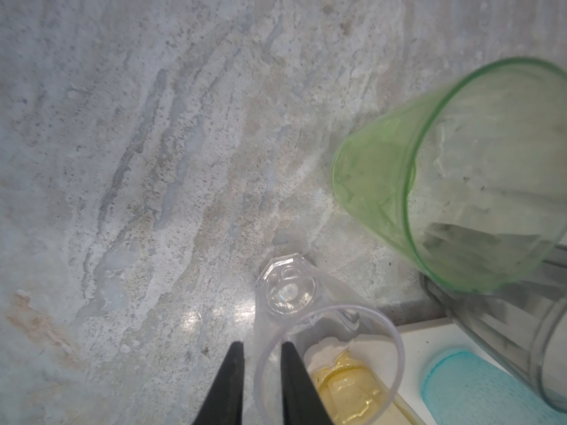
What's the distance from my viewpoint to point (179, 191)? 5.3 inches.
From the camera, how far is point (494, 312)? 5.1 inches.
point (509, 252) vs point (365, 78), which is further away Point (365, 78).
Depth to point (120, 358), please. 5.7 inches.
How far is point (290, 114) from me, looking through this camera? 5.5 inches.
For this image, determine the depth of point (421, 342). 7.6 inches.
